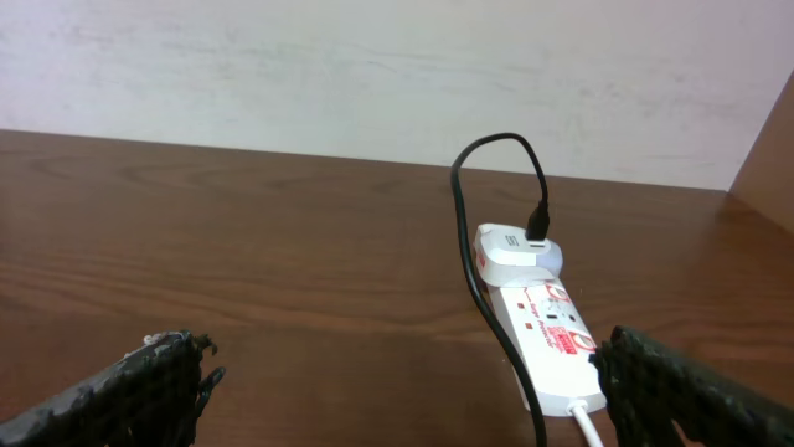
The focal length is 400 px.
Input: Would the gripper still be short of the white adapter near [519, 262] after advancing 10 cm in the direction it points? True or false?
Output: True
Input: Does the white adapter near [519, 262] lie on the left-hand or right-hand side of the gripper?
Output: Hmm, right.
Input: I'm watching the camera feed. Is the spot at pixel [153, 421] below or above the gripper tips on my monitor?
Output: In the photo, the spot at pixel [153, 421] is below the gripper tips.
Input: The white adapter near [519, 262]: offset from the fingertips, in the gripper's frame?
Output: You'd move 10.5 cm right, 10.2 cm down and 22.4 cm forward.
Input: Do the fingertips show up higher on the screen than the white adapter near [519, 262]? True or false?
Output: False.
